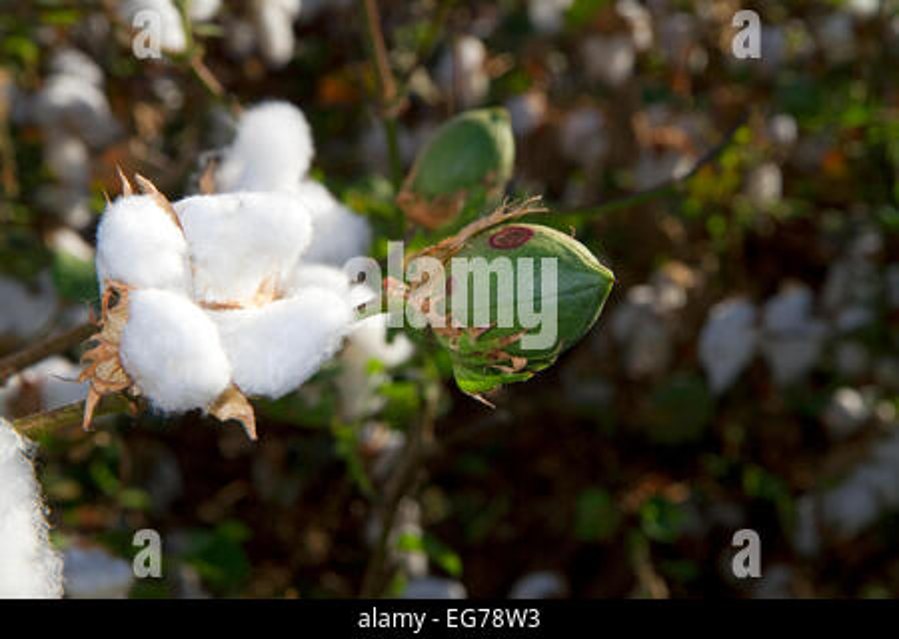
From the image, the width of the green cotton boll at pixel [518, 302] is estimated at 1.5 inches.
Of the second cotton boll at pixel [286, 174] and the green cotton boll at pixel [518, 302], the one with the larger depth is the second cotton boll.
The distance separating the second cotton boll at pixel [286, 174] and the green cotton boll at pixel [518, 302] is roughly 4.1 inches.
